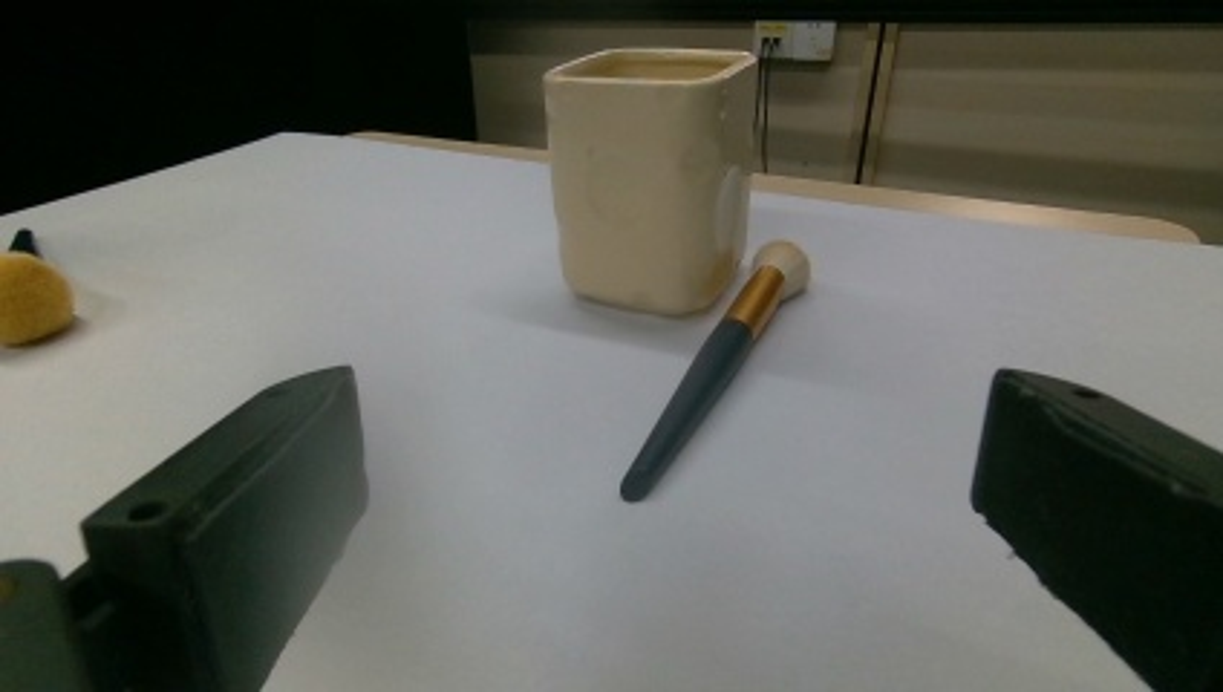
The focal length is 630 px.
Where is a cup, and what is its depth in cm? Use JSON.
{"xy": [650, 145], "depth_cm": 25.5}
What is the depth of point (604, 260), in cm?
29.5
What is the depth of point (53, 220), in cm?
47.2
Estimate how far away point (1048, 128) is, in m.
1.246
